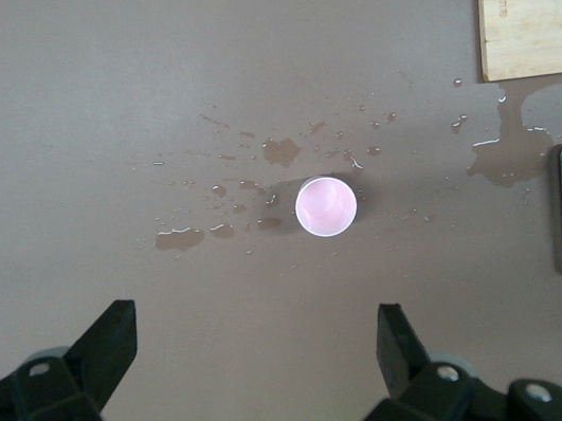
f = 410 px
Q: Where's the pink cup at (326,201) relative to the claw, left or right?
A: right
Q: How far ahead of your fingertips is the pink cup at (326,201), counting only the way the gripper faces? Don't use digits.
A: sixteen inches
